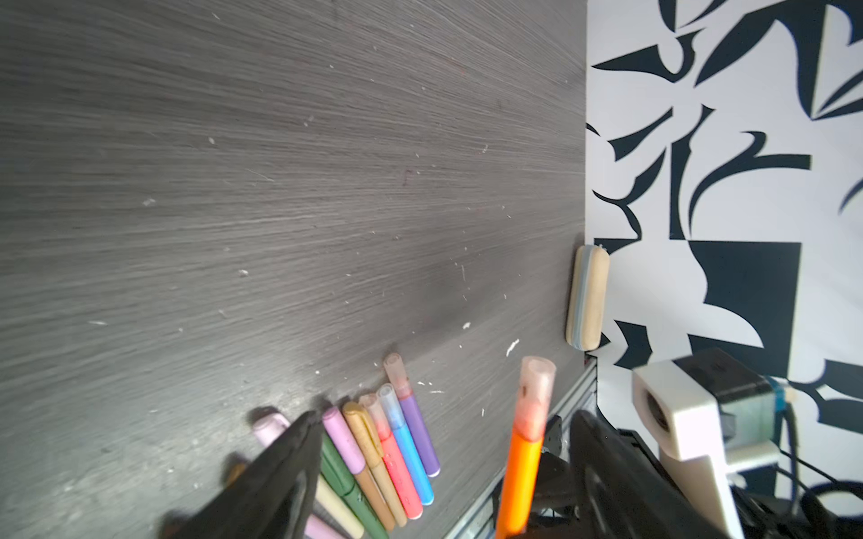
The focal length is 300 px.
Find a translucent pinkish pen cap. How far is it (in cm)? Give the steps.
Location: (537, 369)
Opposite edges: (528, 440), (540, 357)
Size in pixels = √((540 − 528)² + (440 − 357)²) = 84 px
True size ≈ 3.8 cm
Depth = focal length × true size / size in pixels = 300 × 3.8 / 84 = 13.6 cm
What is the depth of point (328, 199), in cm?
21.6
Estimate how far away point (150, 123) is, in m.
0.15
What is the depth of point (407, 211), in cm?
26.8
